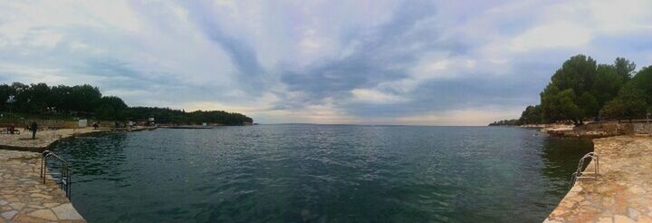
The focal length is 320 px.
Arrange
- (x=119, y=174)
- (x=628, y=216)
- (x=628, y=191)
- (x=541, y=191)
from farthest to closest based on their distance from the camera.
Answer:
(x=119, y=174) → (x=541, y=191) → (x=628, y=191) → (x=628, y=216)

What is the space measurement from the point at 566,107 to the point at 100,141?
80335mm

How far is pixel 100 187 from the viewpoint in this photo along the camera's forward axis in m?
15.2

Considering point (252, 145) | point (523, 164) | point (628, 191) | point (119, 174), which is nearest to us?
point (628, 191)

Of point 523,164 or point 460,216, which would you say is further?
point 523,164

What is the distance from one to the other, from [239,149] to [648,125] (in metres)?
55.3

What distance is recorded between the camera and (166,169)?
22266 mm

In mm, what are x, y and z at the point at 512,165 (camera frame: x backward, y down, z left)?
(-26125, 4357, -15121)

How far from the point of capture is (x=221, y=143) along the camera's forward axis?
173ft

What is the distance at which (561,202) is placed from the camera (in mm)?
11109

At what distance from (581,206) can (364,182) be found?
398 inches

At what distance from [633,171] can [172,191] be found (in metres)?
21.9

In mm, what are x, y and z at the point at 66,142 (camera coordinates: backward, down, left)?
(-39719, 3841, 31895)

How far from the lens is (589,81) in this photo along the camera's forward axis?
230 ft

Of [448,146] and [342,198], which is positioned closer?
[342,198]

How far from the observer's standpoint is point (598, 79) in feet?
225

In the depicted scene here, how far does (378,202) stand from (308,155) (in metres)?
20.4

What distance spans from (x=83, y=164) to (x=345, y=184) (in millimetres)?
18352

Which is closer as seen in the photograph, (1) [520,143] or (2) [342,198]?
(2) [342,198]

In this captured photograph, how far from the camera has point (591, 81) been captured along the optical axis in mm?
70062

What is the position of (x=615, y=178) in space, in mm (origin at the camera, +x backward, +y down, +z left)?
(-14266, 2939, -12775)

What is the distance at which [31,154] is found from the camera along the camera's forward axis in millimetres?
21516

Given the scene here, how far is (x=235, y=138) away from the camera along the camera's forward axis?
239 ft
